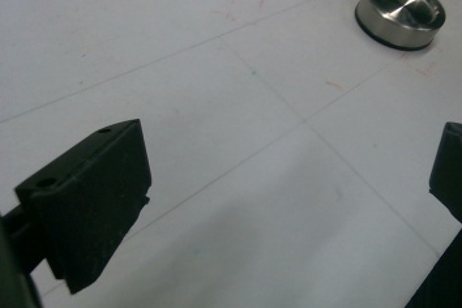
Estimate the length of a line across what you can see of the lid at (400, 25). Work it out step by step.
True span ≈ 6.6 cm
Opposite edges: (359, 25), (441, 25)
Span in the image = 441 - 359 = 82 px
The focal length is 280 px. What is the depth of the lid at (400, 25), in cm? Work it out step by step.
Distance = focal length × true span / span in the image = 280 × 6.6 / 82 = 22.5 cm
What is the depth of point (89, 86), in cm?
16.7
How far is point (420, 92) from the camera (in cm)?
21.5
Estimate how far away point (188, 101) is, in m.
0.175
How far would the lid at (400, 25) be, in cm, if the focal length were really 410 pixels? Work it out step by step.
Distance = focal length × true span / span in the image = 410 × 6.6 / 82 = 33.0 cm
